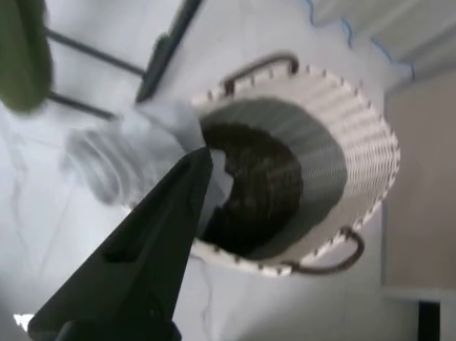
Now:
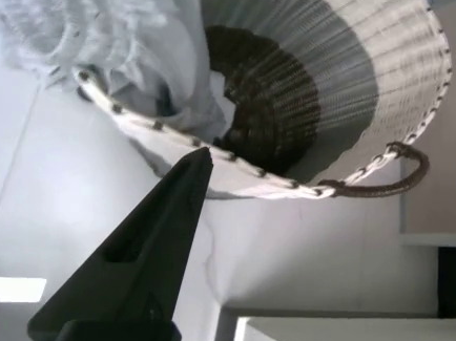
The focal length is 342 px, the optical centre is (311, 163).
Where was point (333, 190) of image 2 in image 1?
[290, 269]
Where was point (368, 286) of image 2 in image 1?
[350, 335]
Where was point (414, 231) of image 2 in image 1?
[395, 284]
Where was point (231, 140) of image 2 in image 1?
[229, 208]
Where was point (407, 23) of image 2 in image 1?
[365, 125]
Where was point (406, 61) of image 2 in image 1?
[367, 151]
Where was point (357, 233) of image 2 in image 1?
[341, 286]
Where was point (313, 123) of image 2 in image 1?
[297, 195]
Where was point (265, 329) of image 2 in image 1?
out of view
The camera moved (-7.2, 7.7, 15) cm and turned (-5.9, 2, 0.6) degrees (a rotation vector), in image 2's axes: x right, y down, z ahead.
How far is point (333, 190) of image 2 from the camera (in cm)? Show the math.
In image 1: (290, 269)
Lens distortion: small
Without the rotation = (290, 269) rotated by (5.9, -2, -0.6) degrees = (280, 232)
Shift in x = 280 − 333 = -53 px
Pixels from centre = 280 − 311 = -31 px
Depth = (focal length × move right − pixels from centre × move ahead) ÷ shift = (342 × (-7.2) − (-31) × 15) ÷ (-53) = (-2462.4 − (-465)) ÷ (-53) = -1997.4 ÷ (-53) = 37.7 cm
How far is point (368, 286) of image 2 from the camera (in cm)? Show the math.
In image 1: (350, 335)
Lens distortion: small
Without the rotation = (350, 335) rotated by (5.9, -2, -0.6) degrees = (338, 292)
Shift in x = 338 − 368 = -30 px
Pixels from centre = 338 − 311 = 27 px
Depth = (focal length × move right − pixels from centre × move ahead) ÷ shift = (342 × (-7.2) − 27 × 15) ÷ (-30) = (-2462.4 − 405) ÷ (-30) = -2867.4 ÷ (-30) = 95.6 cm
